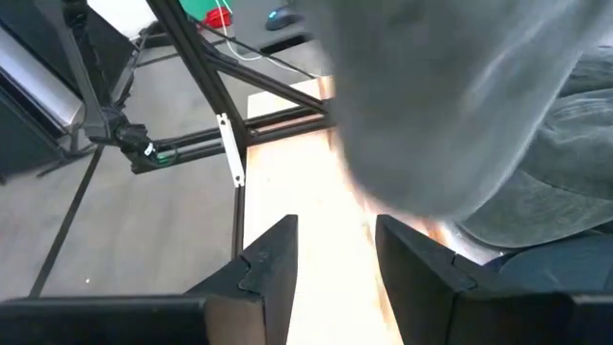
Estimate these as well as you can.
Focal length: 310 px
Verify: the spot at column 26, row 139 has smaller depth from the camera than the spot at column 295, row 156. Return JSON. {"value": false}
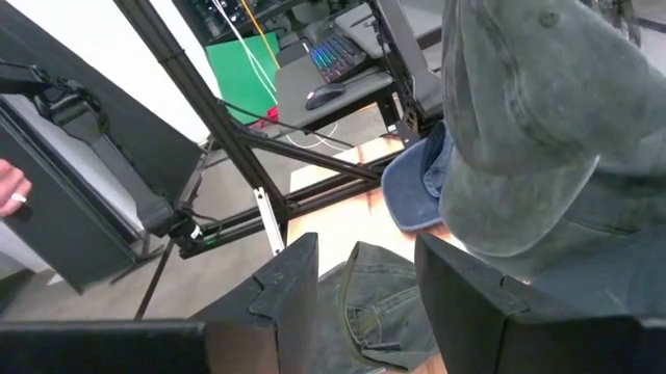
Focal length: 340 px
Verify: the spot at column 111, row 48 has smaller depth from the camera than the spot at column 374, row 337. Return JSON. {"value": false}
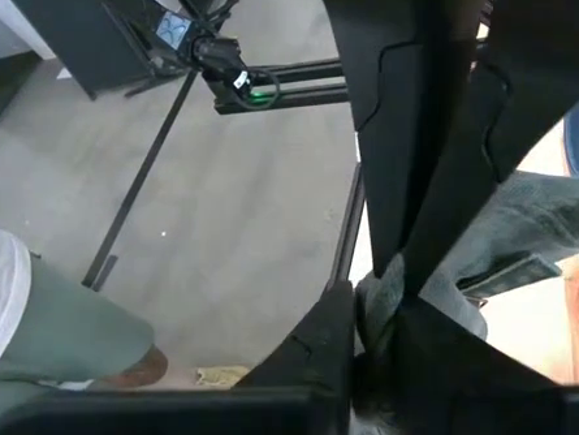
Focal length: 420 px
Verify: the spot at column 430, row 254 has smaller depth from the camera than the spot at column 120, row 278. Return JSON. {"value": true}
